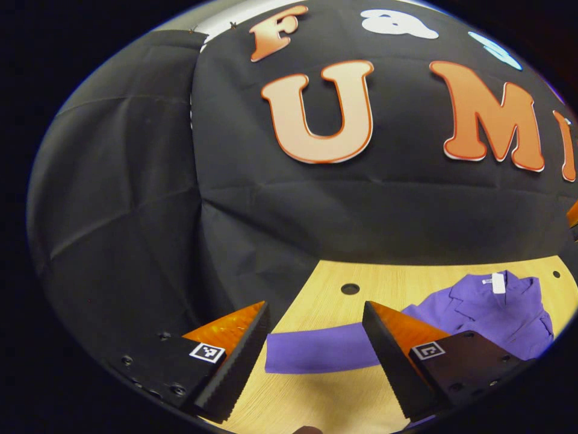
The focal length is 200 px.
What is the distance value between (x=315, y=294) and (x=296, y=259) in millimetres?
246

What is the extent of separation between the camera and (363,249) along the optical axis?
1.988 feet

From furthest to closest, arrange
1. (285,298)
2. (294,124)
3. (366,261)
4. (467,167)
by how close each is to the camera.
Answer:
(285,298)
(366,261)
(294,124)
(467,167)

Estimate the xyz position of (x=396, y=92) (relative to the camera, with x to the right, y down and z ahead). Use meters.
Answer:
(0.244, -0.348, 0.317)

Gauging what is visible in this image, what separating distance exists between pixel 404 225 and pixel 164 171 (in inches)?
30.74

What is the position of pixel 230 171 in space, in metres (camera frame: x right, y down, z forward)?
(-0.206, -0.177, 0.630)

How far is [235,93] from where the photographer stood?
1.664 ft

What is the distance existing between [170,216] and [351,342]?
2.163ft

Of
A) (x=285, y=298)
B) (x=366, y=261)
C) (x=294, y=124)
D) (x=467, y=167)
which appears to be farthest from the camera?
(x=285, y=298)

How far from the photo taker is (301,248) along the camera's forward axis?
70.8 cm

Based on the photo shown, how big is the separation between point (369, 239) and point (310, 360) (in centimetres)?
44.1

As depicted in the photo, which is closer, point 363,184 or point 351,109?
point 351,109

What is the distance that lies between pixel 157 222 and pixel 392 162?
2.327 ft

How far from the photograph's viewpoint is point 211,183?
2.185ft

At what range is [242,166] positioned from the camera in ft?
2.007

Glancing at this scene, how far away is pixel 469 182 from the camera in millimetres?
329

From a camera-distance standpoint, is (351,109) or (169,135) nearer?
(351,109)

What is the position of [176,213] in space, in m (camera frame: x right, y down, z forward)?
(-0.393, -0.015, 0.586)

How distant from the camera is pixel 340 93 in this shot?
0.382m

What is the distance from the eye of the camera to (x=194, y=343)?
70 mm

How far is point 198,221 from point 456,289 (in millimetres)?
913

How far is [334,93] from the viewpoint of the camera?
1.294ft

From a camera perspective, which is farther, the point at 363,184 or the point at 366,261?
the point at 366,261
